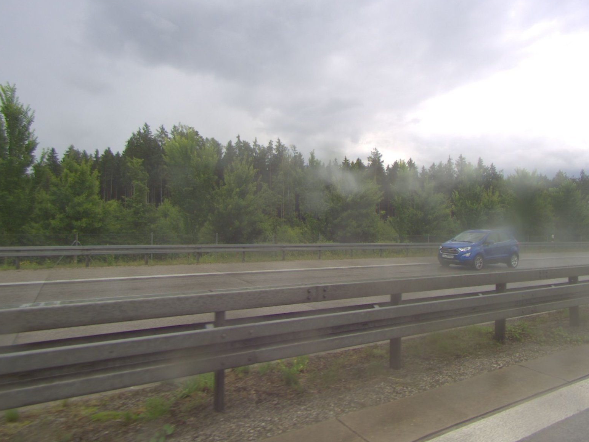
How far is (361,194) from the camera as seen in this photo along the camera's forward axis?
917 inches

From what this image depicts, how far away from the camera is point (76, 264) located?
42.8ft

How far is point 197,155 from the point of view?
1790 cm

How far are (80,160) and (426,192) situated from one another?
2152 centimetres

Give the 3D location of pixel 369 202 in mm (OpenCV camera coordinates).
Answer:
(4683, -1106, 23291)

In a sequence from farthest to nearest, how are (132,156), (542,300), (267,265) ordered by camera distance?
(132,156) → (267,265) → (542,300)

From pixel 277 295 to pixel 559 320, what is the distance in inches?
218

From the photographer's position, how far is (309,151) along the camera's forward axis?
22046mm

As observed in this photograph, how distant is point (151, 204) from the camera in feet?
59.4

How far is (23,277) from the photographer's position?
10051 mm

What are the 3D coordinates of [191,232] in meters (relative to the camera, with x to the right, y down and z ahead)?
(-5.11, 0.55, 18.58)

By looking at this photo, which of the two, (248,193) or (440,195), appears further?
(440,195)

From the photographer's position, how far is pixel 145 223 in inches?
720

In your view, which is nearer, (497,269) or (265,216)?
(497,269)

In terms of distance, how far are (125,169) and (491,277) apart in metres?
16.7

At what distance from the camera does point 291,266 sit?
1388cm

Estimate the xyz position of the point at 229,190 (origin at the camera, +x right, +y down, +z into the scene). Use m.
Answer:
(-3.36, -1.51, 19.40)

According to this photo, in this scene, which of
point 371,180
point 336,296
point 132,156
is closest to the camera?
point 336,296

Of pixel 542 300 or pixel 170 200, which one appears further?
pixel 170 200

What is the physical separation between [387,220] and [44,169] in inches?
790

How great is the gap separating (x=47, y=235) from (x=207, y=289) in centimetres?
1548

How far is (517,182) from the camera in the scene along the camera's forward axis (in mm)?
32398

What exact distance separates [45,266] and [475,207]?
28.2m
